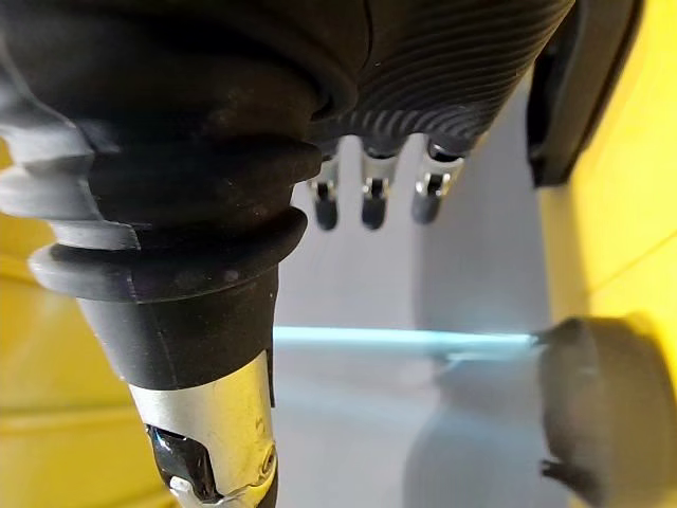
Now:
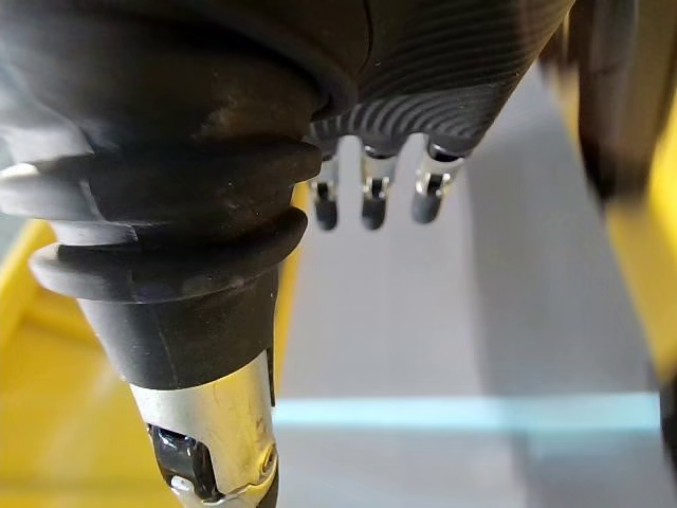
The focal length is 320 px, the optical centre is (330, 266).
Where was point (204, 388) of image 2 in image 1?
on the gripper
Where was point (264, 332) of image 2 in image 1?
on the gripper
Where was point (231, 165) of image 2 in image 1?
on the gripper
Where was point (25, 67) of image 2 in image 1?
on the gripper
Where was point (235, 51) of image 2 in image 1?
on the gripper
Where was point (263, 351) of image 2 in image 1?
on the gripper
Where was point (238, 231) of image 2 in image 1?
on the gripper
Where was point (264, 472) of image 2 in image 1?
on the gripper
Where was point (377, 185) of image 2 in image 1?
on the gripper
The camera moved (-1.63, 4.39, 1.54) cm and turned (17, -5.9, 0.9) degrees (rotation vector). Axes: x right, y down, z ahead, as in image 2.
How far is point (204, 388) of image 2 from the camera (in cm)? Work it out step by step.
In image 1: it moves with the camera, so can't triangulate
Estimated depth: about 8.3 cm
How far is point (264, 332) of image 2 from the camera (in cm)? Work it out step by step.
In image 1: it moves with the camera, so can't triangulate
Estimated depth: about 8.6 cm
